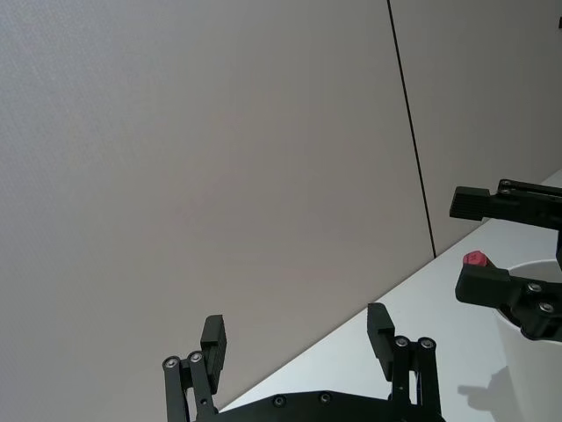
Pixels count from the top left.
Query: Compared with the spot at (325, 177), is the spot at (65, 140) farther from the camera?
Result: no
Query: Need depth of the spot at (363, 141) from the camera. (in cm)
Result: 41.4cm
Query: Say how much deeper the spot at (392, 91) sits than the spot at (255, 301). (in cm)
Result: 6.8cm
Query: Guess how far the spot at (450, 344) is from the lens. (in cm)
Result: 35.9cm
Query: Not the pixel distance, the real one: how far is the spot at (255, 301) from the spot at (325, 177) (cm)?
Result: 15.5cm
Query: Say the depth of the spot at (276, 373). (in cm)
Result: 37.9cm
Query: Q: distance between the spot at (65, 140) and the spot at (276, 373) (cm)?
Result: 30.6cm
